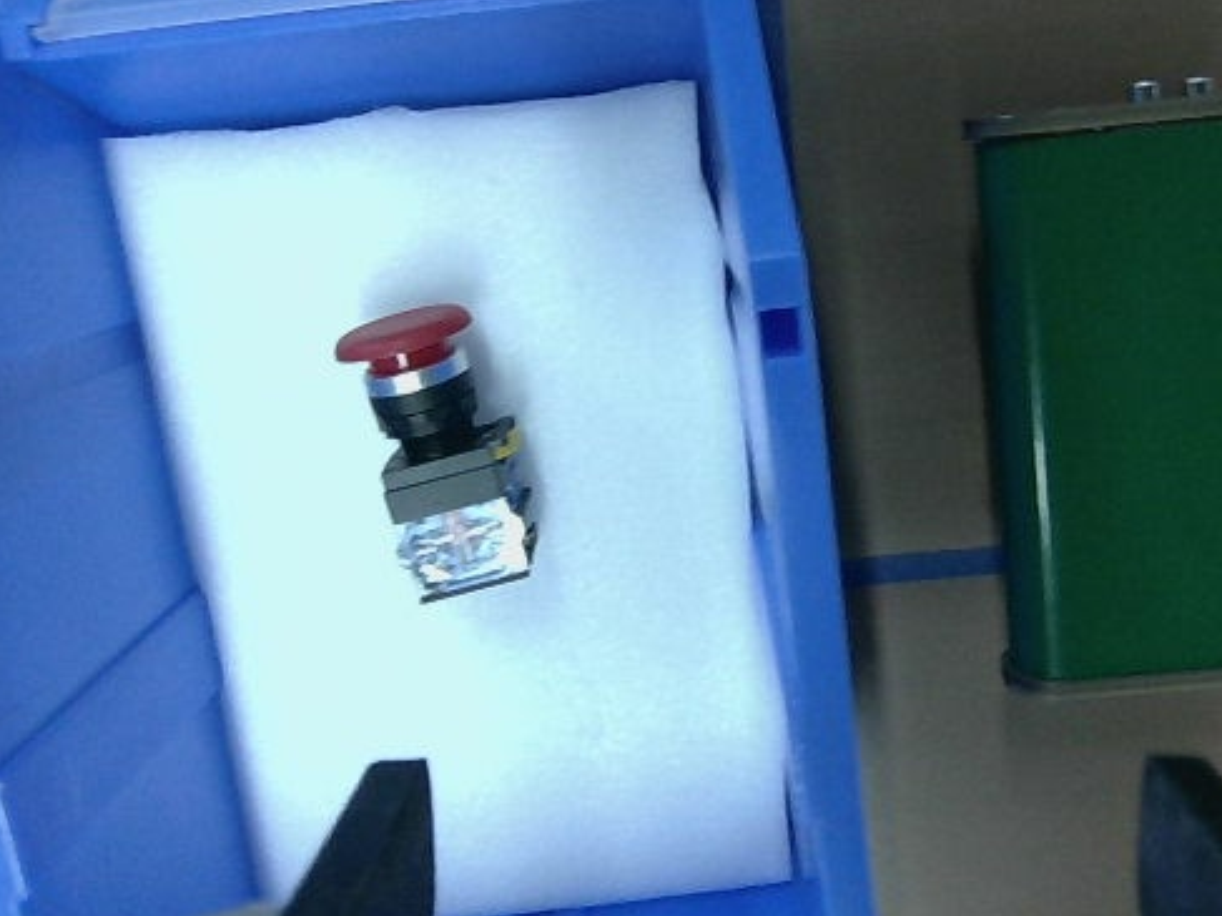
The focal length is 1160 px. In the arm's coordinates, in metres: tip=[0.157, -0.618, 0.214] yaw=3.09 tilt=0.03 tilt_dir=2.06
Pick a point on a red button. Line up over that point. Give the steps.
Red button: at (412, 340)
Going straight down, the gripper lands at: (742, 468)
Error right in the image ≈ -0.089 m
Error up in the image ≈ 0.043 m
Image right, in the arm's axes = (cos(yaw), sin(yaw)) = (cos(3.09), sin(3.09)) = (-0.999, 0.052)
Image up, in the arm's axes = (-sin(yaw), cos(yaw)) = (-0.052, -0.999)
Move = error right · image right + error up · image up = -0.089 · (-0.999, 0.052) + 0.043 · (-0.052, -0.999) = (0.087, -0.048) m
Goal = tip + move = (0.157, -0.618) + (0.087, -0.048) = (0.244, -0.666) m
Distance to move = √(0.087² + (-0.048)²) = 0.099 m
Already lined up (within 0.02 m)? 0.099 ≥ 0.02, so no
